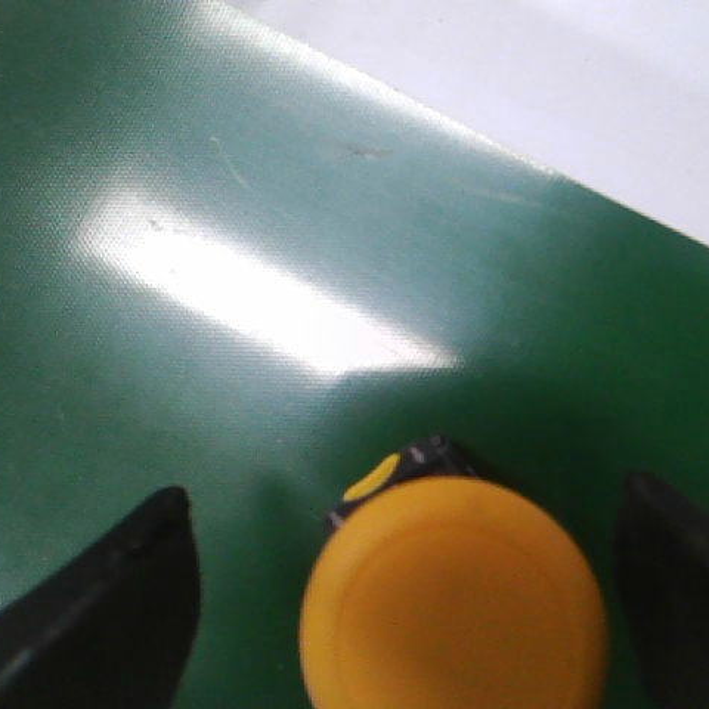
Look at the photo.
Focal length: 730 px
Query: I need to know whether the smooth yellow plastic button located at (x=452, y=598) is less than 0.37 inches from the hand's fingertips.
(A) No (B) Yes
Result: (A) No
